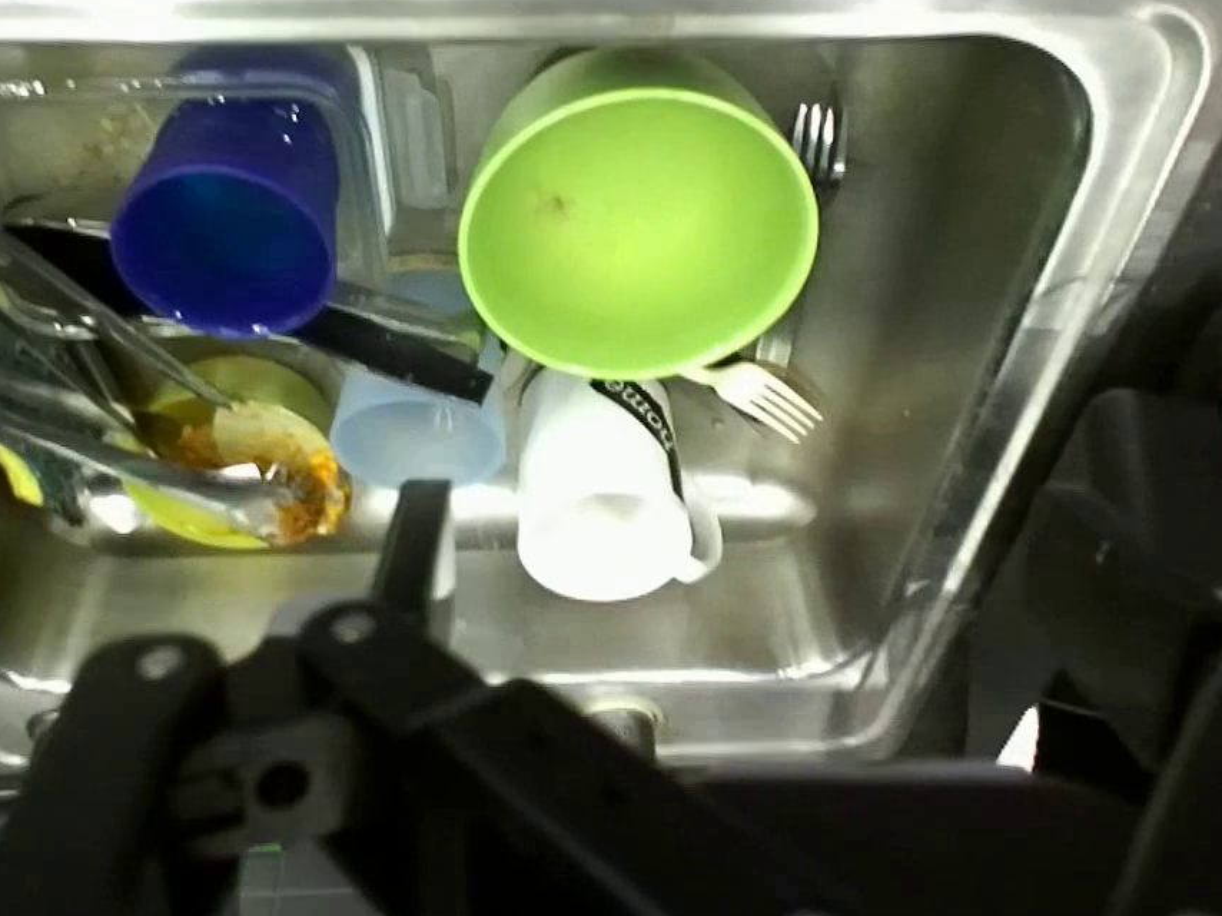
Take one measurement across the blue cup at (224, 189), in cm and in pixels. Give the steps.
True size ≈ 7.3 cm
Edge pixels: (131, 183), (338, 198)
Size in pixels = √((338 - 131)² + (198 - 183)²) = 208 px
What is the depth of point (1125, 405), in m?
0.36
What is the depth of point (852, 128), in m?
0.48
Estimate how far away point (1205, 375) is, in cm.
36.7
